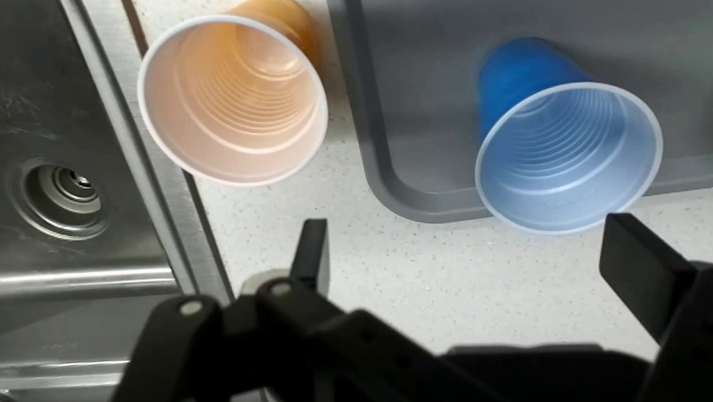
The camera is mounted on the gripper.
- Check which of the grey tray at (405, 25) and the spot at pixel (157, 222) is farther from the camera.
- the spot at pixel (157, 222)
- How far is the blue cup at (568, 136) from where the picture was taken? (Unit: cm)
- 32.4 centimetres
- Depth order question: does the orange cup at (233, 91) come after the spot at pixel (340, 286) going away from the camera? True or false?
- false
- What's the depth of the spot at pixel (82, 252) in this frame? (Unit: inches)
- 25.1 inches
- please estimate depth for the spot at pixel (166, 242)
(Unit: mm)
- 459 millimetres
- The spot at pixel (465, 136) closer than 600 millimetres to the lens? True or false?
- true
